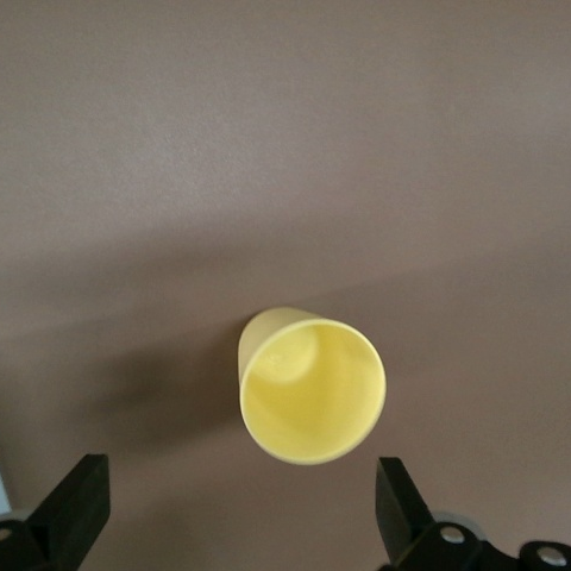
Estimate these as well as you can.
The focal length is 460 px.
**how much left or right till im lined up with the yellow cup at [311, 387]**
Right: 0.035m

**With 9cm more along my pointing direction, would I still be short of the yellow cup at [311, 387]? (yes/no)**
Yes

